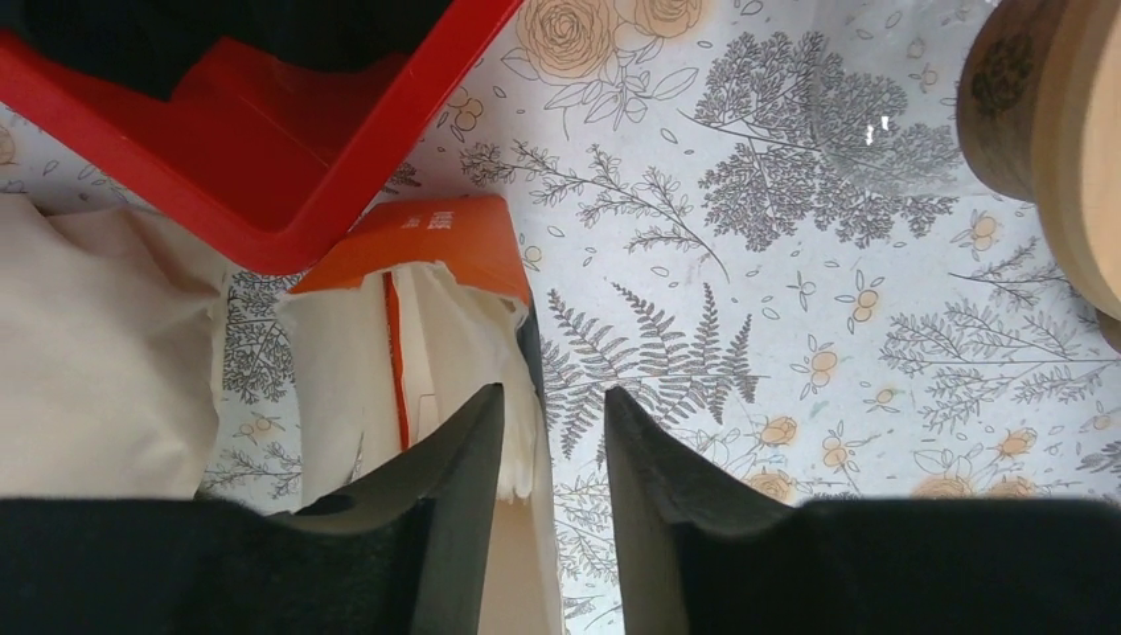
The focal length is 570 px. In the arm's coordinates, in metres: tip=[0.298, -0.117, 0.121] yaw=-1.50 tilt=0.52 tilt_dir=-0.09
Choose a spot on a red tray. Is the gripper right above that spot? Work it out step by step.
Red tray: at (262, 158)
Going straight down, the gripper lands at: (535, 273)
Error right in the picture ≈ -0.097 m
Error up in the picture ≈ 0.054 m
Picture right, in the arm's axes = (cos(yaw), sin(yaw)) = (cos(-1.50), sin(-1.50)) = (0.071, -0.997)
Picture up, in the arm's axes = (-sin(yaw), cos(yaw)) = (0.997, 0.071)
Move = error right × picture right + error up × picture up = -0.097 × (0.071, -0.997) + 0.054 × (0.997, 0.071) = (0.047, 0.101) m
Goal = tip + move = (0.298, -0.117) + (0.047, 0.101) = (0.345, -0.016) m
Length of the move = √(0.047² + 0.101²) = 0.111 m
Lined up (within 0.02 m)? 0.111 ≥ 0.02, so no
